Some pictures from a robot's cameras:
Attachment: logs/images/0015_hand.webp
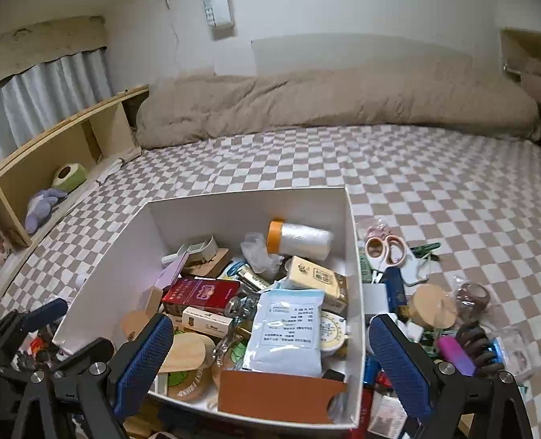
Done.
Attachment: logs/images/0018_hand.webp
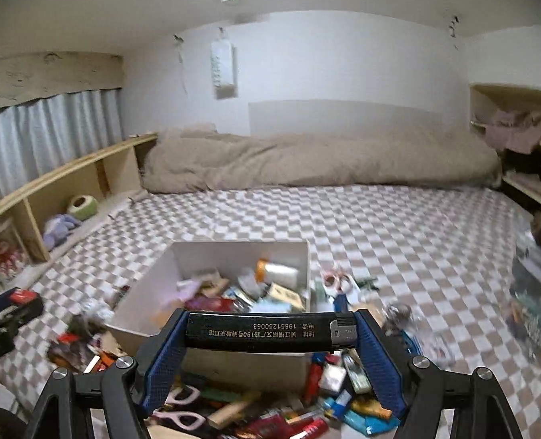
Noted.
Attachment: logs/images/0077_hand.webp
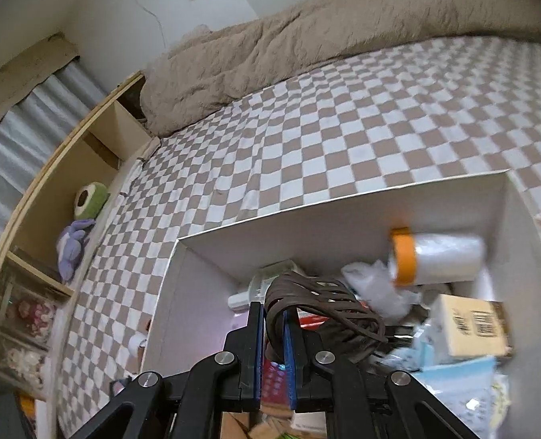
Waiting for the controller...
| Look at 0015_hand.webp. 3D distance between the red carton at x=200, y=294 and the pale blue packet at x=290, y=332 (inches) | 5.0 |
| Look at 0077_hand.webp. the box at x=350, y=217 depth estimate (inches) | 7.1 |
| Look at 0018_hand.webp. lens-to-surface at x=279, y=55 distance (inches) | 45.5 |
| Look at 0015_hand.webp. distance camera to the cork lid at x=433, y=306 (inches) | 9.1 |
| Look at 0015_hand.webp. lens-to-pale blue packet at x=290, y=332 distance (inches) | 8.1 |
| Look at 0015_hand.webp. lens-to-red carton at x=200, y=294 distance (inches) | 11.0 |
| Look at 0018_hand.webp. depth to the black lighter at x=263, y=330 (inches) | 3.9 |
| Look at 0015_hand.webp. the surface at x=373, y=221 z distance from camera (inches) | 16.0 |
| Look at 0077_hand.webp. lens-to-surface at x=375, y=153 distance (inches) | 13.2 |
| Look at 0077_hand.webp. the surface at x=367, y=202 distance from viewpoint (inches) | 6.5 |
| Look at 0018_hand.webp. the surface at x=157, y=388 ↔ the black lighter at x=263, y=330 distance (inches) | 2.0 |
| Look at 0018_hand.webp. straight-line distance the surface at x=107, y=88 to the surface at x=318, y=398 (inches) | 69.6 |
